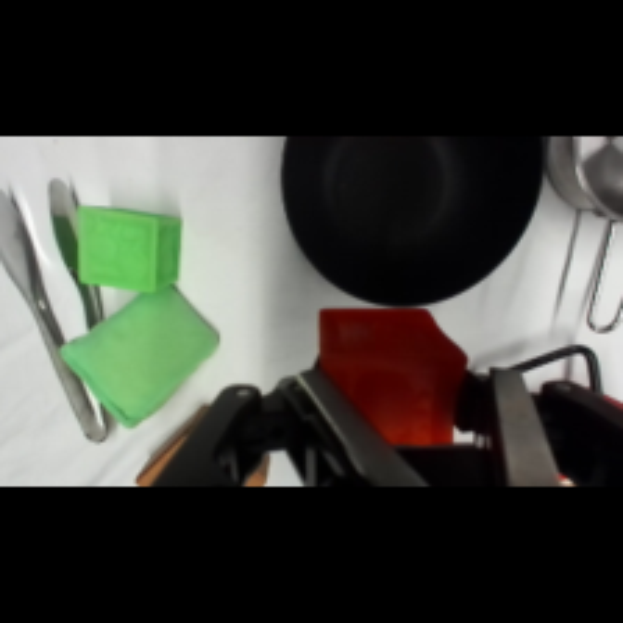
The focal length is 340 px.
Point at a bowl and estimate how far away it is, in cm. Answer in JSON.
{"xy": [413, 215], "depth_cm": 29.2}
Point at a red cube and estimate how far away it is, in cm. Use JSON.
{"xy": [390, 376], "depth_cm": 12.3}
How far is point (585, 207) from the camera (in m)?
0.271
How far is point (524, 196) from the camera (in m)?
0.243
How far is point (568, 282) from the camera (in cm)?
31.4
